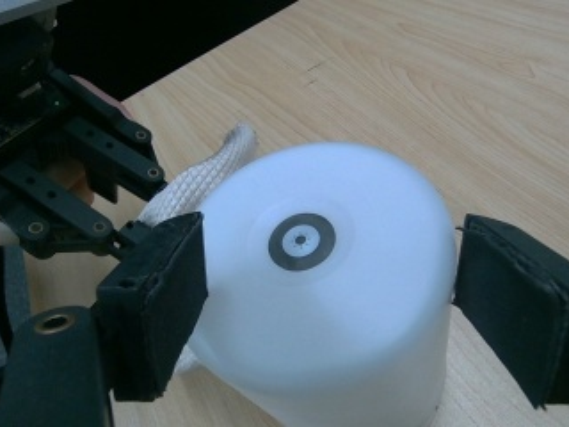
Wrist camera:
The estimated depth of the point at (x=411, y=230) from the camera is 94mm.
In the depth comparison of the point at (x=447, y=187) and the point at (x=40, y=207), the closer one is the point at (x=40, y=207).
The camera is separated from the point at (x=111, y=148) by 180mm.
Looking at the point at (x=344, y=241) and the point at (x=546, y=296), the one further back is the point at (x=344, y=241).
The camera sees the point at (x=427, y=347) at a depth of 89mm.
